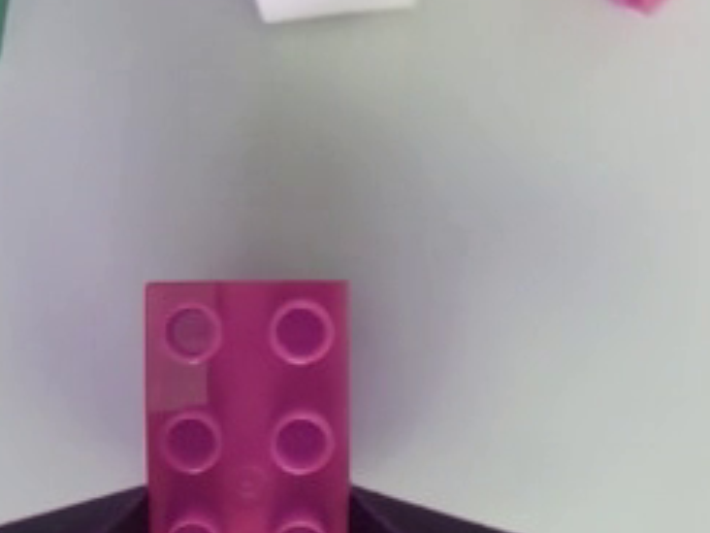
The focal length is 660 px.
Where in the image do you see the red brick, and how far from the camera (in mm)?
(245, 467), 97 mm

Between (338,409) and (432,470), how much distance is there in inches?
1.44

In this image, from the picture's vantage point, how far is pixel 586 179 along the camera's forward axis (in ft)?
0.43

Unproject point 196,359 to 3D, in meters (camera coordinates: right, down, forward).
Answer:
(-0.024, 0.014, 0.097)

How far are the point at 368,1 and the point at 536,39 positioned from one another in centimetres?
3.8

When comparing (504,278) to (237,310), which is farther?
(504,278)

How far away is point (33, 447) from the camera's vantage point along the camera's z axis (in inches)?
4.90

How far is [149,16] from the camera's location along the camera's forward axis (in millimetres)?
135

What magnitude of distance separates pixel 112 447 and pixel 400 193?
0.255 feet

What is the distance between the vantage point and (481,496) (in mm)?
126

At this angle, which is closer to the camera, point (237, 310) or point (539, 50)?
point (237, 310)

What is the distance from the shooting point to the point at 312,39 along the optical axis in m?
0.14

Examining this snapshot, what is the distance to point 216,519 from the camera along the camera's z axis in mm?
96

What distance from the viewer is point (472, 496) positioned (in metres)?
0.13

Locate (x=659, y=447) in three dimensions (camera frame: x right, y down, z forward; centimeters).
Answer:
(6.6, 3.6, 12.7)

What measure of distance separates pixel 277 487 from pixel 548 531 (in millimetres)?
63

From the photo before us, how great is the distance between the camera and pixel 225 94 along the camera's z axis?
0.13 meters
